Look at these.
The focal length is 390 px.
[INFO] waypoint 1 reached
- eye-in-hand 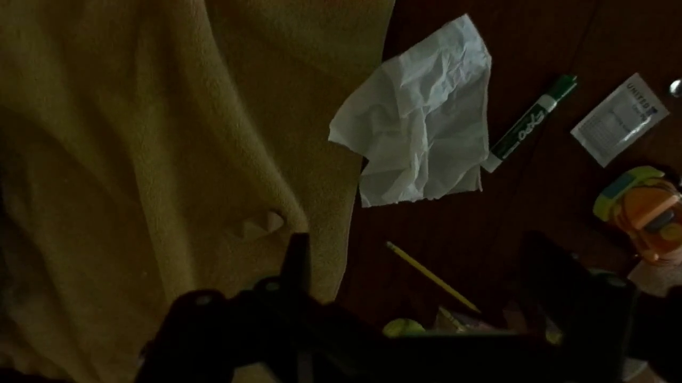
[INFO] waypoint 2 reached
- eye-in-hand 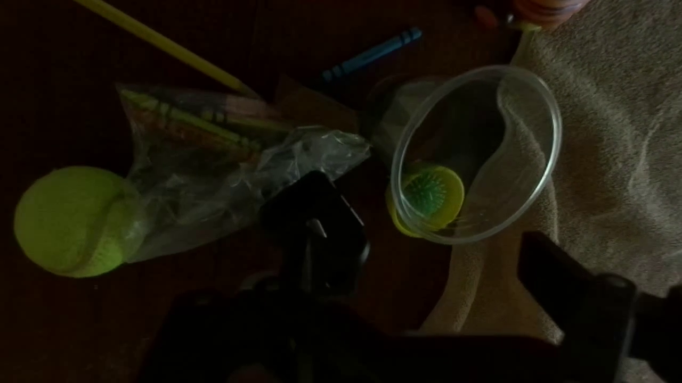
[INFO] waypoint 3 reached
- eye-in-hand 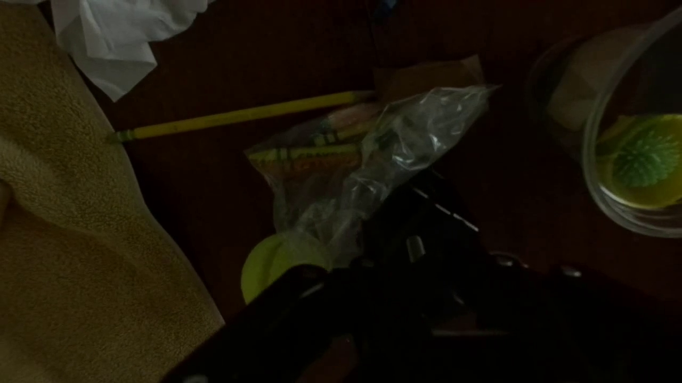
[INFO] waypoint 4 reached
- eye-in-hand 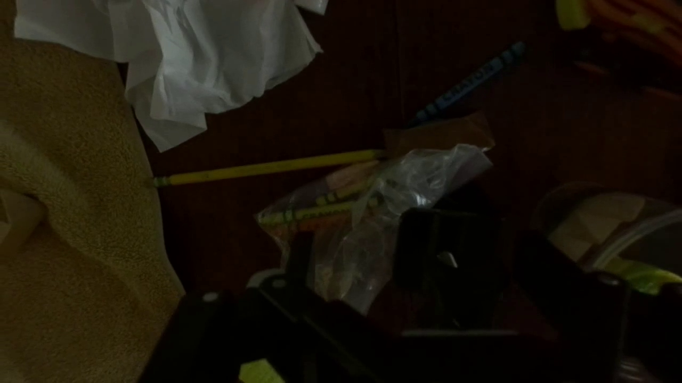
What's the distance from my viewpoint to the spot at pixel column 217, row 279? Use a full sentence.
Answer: Measured from the camera, the spot at pixel column 217, row 279 is 305 mm away.
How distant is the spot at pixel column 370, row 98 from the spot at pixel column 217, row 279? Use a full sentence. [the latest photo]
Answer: The Euclidean distance from the spot at pixel column 217, row 279 to the spot at pixel column 370, row 98 measures 182 mm.
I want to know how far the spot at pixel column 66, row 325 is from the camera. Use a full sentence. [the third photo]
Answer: The spot at pixel column 66, row 325 has a depth from the camera of 315 mm.
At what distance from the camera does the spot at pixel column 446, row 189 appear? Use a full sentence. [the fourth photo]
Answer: The camera is separated from the spot at pixel column 446, row 189 by 221 mm.
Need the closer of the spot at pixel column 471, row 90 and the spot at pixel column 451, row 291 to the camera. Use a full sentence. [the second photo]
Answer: Between the spot at pixel column 471, row 90 and the spot at pixel column 451, row 291, the one that comes first in depth is the spot at pixel column 471, row 90.
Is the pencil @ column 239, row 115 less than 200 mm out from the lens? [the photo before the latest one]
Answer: No
